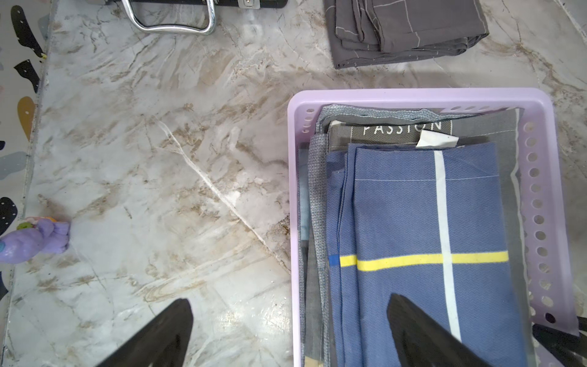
The range from the camera to pixel (66, 71) is 27 cm.
The 3D distance between pixel (66, 71) and pixel (61, 296) comes to 27 cm.
The distance from the camera to pixel (61, 296) comes out to 25 cm.
The range from the camera to pixel (60, 311) is 25 cm.
Measured in 3D, the distance from pixel (60, 311) to pixel (227, 273) is 20 cm.
The distance between the lens and pixel (227, 273) is 26 cm.
